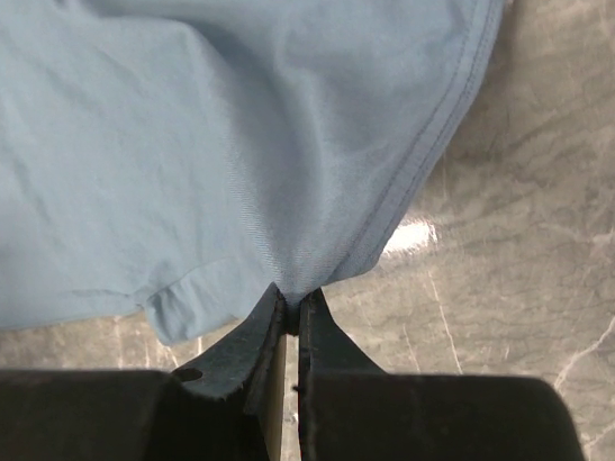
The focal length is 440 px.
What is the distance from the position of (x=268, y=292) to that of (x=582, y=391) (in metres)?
0.173

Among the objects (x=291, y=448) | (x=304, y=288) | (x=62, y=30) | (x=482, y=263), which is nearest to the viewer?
(x=291, y=448)

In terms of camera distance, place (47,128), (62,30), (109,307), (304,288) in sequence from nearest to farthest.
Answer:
(304,288) < (62,30) < (47,128) < (109,307)

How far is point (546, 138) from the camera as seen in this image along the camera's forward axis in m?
0.182

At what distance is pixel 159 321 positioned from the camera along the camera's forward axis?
306mm

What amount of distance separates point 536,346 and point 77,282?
12.85 inches

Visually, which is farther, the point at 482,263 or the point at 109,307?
the point at 109,307

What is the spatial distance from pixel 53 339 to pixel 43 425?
1.409 ft

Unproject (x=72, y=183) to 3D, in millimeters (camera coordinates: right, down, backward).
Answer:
(-169, -33, -317)

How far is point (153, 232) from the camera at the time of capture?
0.298m

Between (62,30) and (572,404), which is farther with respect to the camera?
(62,30)

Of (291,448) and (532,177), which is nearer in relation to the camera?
(291,448)

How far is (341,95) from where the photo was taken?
0.649 ft

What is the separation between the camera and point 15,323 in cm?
40.9

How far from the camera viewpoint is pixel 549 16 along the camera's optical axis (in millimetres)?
169

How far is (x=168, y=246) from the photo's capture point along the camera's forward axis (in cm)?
29.6

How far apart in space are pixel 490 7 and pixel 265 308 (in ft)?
0.479

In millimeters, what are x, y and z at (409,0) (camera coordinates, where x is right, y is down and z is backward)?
(43, -96, -184)

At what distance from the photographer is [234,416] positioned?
4.5cm

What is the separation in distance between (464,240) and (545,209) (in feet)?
0.122

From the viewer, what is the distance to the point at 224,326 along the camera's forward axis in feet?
0.977

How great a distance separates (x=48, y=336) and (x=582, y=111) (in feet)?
1.432

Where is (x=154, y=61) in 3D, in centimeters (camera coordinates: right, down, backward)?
(-8.6, -9.5, -25.0)
